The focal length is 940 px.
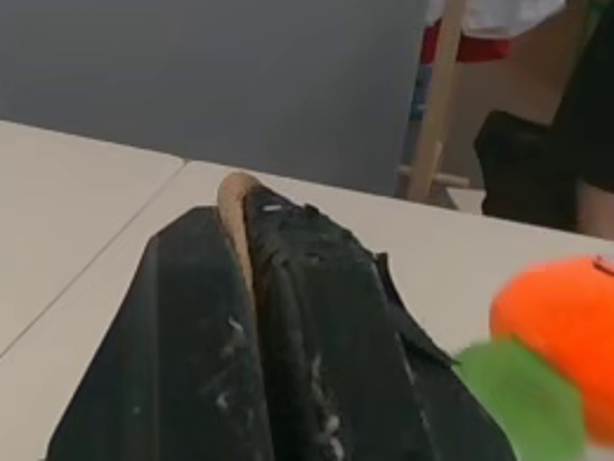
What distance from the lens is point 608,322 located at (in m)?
0.283

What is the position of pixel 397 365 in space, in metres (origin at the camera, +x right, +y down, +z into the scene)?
(0.006, 0.009, 0.068)

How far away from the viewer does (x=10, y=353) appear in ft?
1.524

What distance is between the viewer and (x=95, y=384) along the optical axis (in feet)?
0.224

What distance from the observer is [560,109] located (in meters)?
0.998

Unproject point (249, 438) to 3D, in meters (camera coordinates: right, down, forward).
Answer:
(-0.004, 0.013, 0.061)

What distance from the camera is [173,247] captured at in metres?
0.078

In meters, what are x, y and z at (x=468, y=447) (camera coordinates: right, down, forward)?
(0.011, 0.015, 0.067)

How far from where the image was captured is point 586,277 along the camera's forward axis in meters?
0.293

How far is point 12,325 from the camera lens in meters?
0.489

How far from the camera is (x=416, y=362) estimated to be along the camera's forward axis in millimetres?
74

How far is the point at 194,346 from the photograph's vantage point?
0.219 ft
